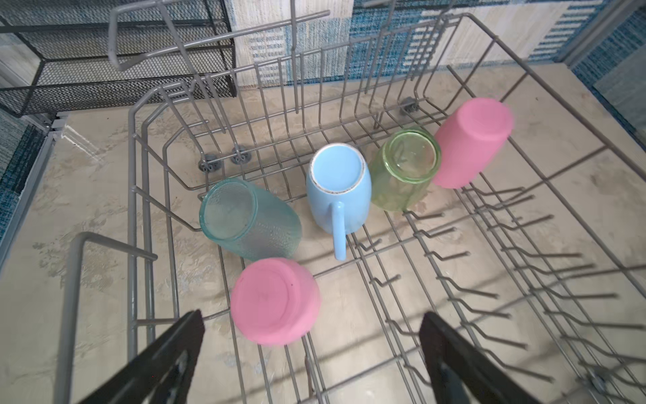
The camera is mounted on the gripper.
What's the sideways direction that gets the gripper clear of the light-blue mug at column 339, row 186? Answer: left
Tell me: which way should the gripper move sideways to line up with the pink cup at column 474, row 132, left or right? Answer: right
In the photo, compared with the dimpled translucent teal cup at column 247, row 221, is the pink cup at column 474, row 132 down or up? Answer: up
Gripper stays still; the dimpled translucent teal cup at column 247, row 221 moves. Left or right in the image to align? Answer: right
